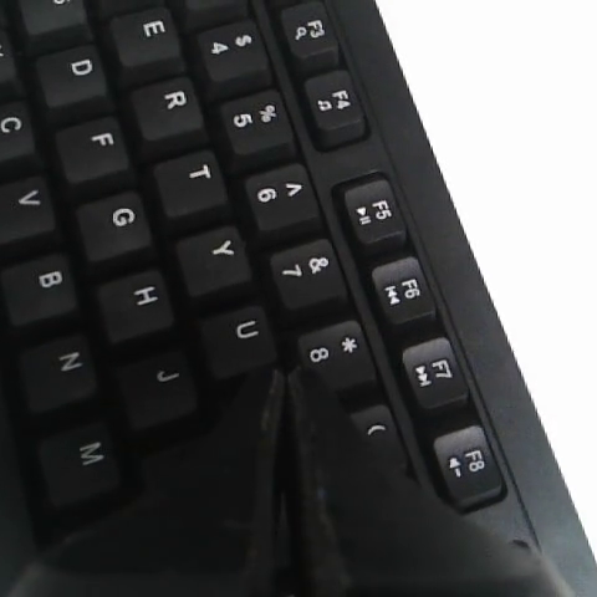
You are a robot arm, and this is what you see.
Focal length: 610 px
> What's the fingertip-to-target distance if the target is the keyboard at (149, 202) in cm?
My estimate: 6.1 cm.
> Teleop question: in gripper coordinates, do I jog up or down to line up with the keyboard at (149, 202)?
It's up.
